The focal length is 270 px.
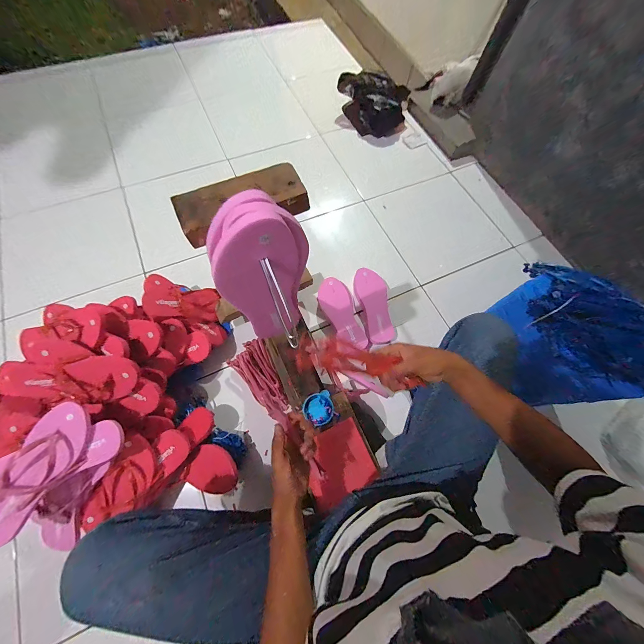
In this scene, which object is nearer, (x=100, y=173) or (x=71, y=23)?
(x=100, y=173)

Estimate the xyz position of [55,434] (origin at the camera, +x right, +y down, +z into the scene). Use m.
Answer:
(-0.467, 0.197, 0.481)

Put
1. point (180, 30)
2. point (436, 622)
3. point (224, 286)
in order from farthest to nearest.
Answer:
point (180, 30)
point (224, 286)
point (436, 622)

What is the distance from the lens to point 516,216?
1019 mm

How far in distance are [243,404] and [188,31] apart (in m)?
2.57

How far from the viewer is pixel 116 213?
4.015 feet

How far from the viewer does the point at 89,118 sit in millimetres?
1102

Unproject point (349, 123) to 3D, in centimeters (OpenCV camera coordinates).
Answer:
(11.4, -82.6, 114.2)

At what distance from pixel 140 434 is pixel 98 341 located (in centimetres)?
20.8

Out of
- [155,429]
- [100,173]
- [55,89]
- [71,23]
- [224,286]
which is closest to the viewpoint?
[224,286]

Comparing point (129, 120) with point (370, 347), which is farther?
point (129, 120)

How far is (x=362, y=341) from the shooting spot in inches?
30.54

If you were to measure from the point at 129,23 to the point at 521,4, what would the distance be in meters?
2.21

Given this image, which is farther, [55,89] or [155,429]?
[55,89]

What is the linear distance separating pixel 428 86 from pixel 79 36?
2055 millimetres

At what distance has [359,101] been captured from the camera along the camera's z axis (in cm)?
110.3

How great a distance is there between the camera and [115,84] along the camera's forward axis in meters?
1.11

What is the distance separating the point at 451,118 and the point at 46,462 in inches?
63.13

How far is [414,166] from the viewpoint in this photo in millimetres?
1149

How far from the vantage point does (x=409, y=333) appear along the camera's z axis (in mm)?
818

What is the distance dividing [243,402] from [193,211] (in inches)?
22.48

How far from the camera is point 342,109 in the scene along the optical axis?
3.741ft

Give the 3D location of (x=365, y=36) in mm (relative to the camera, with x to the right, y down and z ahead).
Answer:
(246, -1598, 1534)
